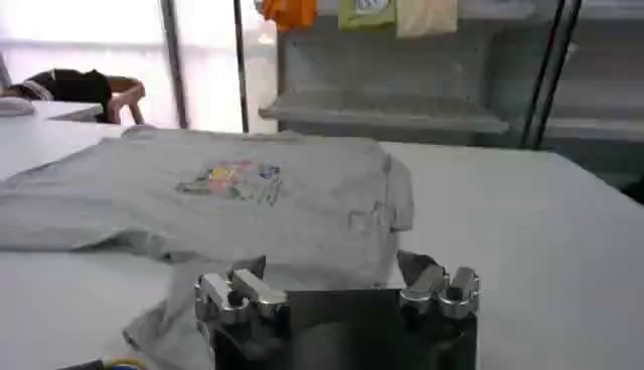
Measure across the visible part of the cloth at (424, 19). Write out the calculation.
Physical span ≈ 19.0 cm
Endpoints: (396, 19), (457, 19)
Apparent span = 457 − 396 = 61 px
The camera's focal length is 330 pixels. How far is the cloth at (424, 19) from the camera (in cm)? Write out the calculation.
Distance = focal length × physical span / apparent span = 330 × 19.0 / 61 = 102.8 cm
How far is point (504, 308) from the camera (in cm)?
27.7
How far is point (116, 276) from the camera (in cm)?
30.3
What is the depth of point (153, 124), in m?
2.081
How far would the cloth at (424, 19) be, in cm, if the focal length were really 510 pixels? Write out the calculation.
Distance = focal length × physical span / apparent span = 510 × 19.0 / 61 = 158.9 cm
